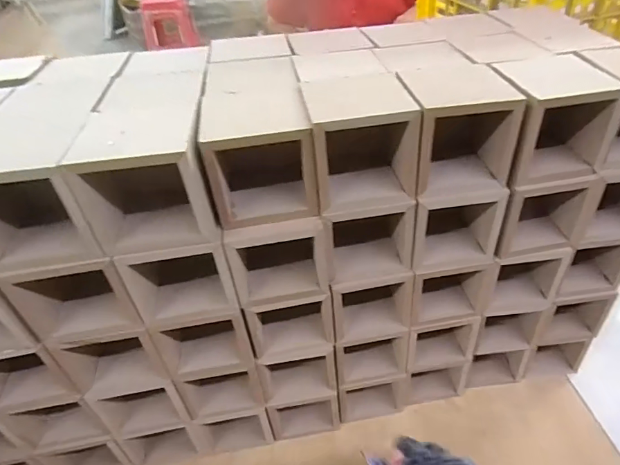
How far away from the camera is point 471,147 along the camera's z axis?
0.983 feet

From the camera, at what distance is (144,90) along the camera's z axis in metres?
0.30

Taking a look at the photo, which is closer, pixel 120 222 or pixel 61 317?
pixel 120 222

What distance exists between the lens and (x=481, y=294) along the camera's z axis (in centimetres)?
34.5

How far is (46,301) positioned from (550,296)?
36.7 centimetres

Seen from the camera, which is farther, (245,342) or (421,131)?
(245,342)

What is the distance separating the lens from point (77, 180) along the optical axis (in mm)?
232

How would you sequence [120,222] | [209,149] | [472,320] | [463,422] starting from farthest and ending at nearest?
[463,422] > [472,320] > [120,222] > [209,149]

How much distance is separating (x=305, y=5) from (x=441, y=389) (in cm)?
111.8

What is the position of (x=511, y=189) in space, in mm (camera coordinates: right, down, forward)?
(132, -28, 277)

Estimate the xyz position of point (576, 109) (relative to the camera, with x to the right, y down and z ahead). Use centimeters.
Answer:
(18.3, -8.5, 28.6)

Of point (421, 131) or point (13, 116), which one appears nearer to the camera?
point (421, 131)

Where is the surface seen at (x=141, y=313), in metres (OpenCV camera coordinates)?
(-0.107, 0.052, 0.292)

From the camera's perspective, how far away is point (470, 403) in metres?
0.42

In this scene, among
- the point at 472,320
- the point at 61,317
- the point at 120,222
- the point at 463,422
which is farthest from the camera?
the point at 463,422

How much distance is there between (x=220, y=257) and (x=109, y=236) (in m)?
0.06

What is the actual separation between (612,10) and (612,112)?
0.42 metres

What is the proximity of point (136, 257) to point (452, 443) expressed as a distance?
321 mm

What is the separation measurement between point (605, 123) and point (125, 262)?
30.6 cm

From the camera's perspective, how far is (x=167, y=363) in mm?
323

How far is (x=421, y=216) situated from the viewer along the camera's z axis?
0.924ft

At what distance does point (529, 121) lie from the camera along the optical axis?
9.86 inches

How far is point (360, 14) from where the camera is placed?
116.9 centimetres
